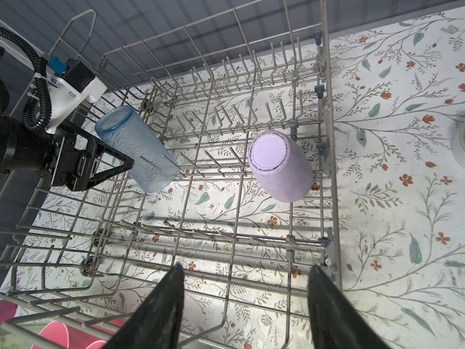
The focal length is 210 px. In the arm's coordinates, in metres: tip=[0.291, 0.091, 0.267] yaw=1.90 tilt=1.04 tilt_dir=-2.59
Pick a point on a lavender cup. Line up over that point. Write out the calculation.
Lavender cup: at (281, 170)
Spot straight below the gripper: (307, 284)
Error right in the image ≈ 0.004 m
Error up in the image ≈ 0.100 m
Image right, in the arm's axes = (cos(yaw), sin(yaw)) = (cos(1.90), sin(1.90)) = (-0.323, 0.946)
Image up, in the arm's axes = (-sin(yaw), cos(yaw)) = (-0.946, -0.323)
Move = error right × image right + error up × image up = 0.004 × (-0.323, 0.946) + 0.100 × (-0.946, -0.323) = (-0.096, -0.029) m
Goal = tip + move = (0.291, 0.091) + (-0.096, -0.029) = (0.195, 0.062) m
Distance to move = √((-0.096)² + (-0.029)²) = 0.100 m
Already lined up (within 0.02 m)? 0.100 ≥ 0.02, so no
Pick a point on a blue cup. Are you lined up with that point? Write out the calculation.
Blue cup: at (136, 148)
Spot straight below the gripper: (307, 284)
Error right in the image ≈ -0.232 m
Error up in the image ≈ 0.186 m
Image right, in the arm's axes = (cos(yaw), sin(yaw)) = (cos(1.90), sin(1.90)) = (-0.323, 0.946)
Image up, in the arm's axes = (-sin(yaw), cos(yaw)) = (-0.946, -0.323)
Move = error right × image right + error up × image up = -0.232 × (-0.323, 0.946) + 0.186 × (-0.946, -0.323) = (-0.101, -0.280) m
Goal = tip + move = (0.291, 0.091) + (-0.101, -0.280) = (0.190, -0.189) m
Distance to move = √((-0.101)² + (-0.280)²) = 0.298 m
Lined up (within 0.02 m)? 0.298 ≥ 0.02, so no
